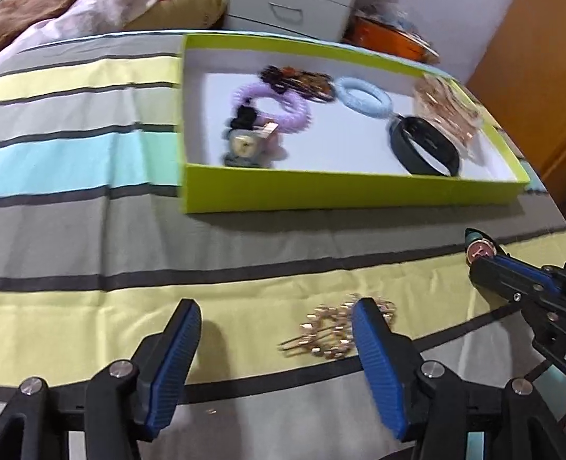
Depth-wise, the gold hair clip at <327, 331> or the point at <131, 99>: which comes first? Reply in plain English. The gold hair clip at <327, 331> is closest.
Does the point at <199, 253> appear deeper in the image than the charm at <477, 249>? No
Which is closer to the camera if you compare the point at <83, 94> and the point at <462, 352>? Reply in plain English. Looks like the point at <462, 352>.
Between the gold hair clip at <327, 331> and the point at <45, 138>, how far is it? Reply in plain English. Looks like 204 mm.
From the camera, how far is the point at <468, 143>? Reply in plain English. I'd say 283 mm.
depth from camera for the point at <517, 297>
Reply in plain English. It's about 145 mm away.
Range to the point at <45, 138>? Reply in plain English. About 161 mm from the camera.
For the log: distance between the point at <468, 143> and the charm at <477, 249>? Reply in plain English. 159 mm or so.
